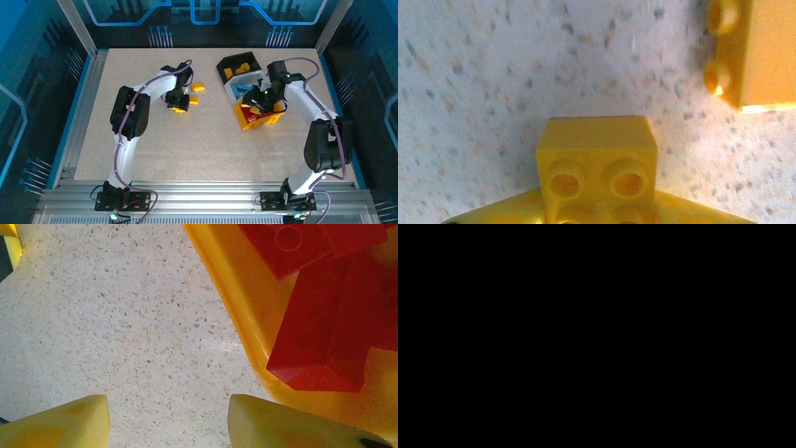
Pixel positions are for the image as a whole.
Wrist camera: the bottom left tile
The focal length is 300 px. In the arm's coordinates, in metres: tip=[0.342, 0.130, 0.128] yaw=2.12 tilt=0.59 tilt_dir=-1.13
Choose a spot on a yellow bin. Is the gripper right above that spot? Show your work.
Yellow bin: at (223, 273)
Going straight down, the gripper lands at: (249, 317)
Gap right in the picture: about -0.016 m
Gap up in the picture: about 0.022 m
Picture right, in the arm's axes = (cos(yaw), sin(yaw)) = (cos(2.12), sin(2.12)) = (-0.522, 0.853)
Picture up, in the arm's axes = (-sin(yaw), cos(yaw)) = (-0.853, -0.522)
Move = gap right * picture right + gap up * picture up = -0.016 * (-0.522, 0.853) + 0.022 * (-0.853, -0.522) = (-0.010, -0.025) m
Goal = tip + move = (0.342, 0.130) + (-0.010, -0.025) = (0.332, 0.105) m
Length of the move = sqrt((-0.010)^2 + (-0.025)^2) = 0.027 m
Lined up (within 0.02 m)? 0.027 >= 0.02, so no
